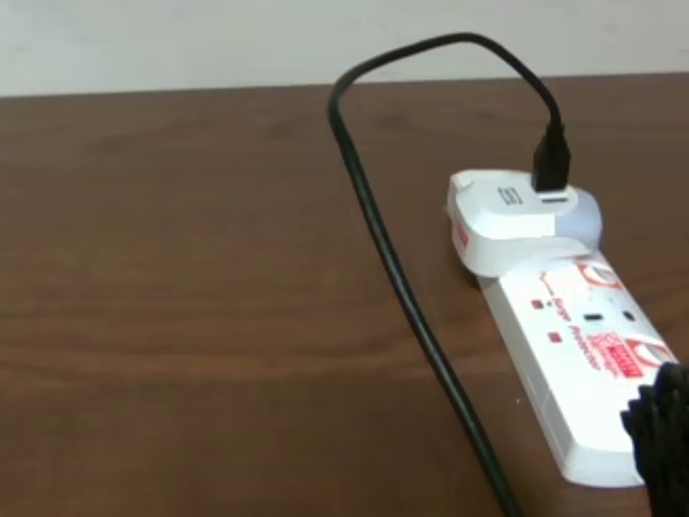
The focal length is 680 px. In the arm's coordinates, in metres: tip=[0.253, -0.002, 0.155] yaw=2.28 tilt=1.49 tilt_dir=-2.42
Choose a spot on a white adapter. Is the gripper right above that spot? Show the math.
White adapter: pixel (587, 345)
Where the gripper would land: below the picture
Error right in the picture ≈ 0.126 m
Error up in the picture ≈ 0.164 m
Picture right, in the arm's axes = (cos(yaw), sin(yaw)) = (cos(2.28), sin(2.28)) = (-0.651, 0.759)
Picture up, in the arm's axes = (-sin(yaw), cos(yaw)) = (-0.759, -0.651)
Move = error right × picture right + error up × picture up = 0.126 × (-0.651, 0.759) + 0.164 × (-0.759, -0.651) = (-0.207, -0.011) m
Target = tip + move = (0.253, -0.002) + (-0.207, -0.011) = (0.046, -0.013) m
Distance to move = √((-0.207)² + (-0.011)²) = 0.207 m
Lined up (within 0.02 m)? 0.207 ≥ 0.02, so no
